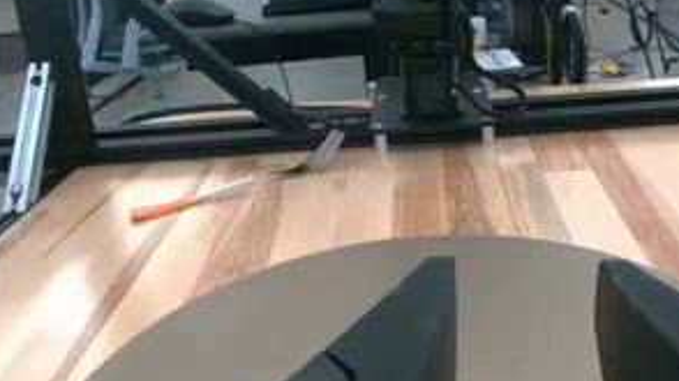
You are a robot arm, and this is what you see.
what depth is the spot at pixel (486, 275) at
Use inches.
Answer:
The camera is 19.4 inches from the spot at pixel (486, 275).
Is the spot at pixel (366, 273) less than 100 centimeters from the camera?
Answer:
Yep
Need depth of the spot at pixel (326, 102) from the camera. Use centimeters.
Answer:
Close to 86.2 centimeters.
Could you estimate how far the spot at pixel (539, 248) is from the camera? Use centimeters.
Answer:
It's roughly 51.8 centimeters from the lens.
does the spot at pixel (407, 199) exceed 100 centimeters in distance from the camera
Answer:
Nope
